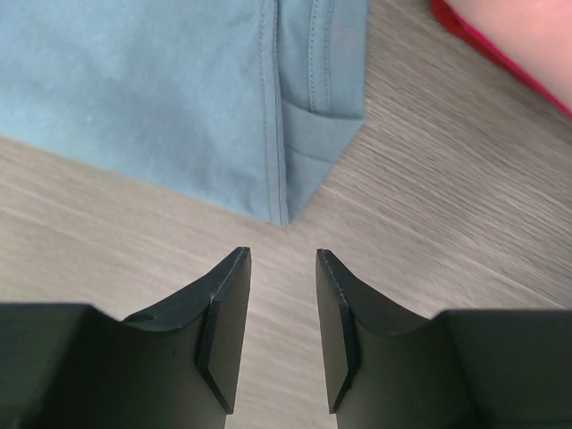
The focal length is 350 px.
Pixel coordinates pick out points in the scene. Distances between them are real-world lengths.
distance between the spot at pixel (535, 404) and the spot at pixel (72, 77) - 211 mm
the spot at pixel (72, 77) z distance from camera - 174 mm
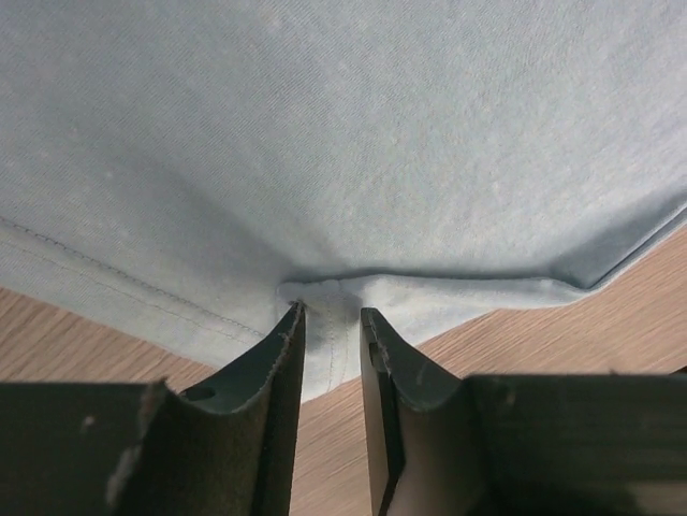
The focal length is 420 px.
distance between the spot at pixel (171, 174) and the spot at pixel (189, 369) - 89 mm
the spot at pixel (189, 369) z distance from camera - 172 mm
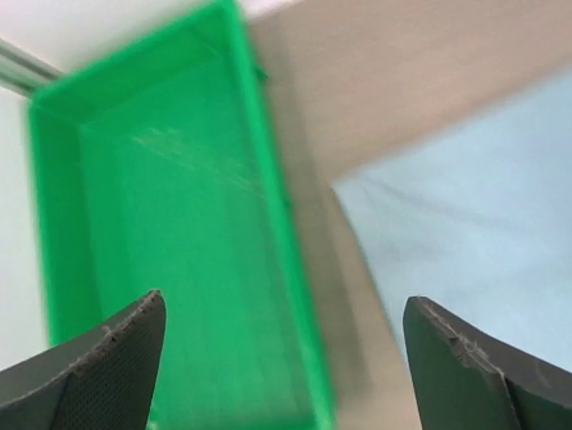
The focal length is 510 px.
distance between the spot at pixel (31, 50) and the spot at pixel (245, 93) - 233 mm
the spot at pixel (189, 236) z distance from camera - 478 mm
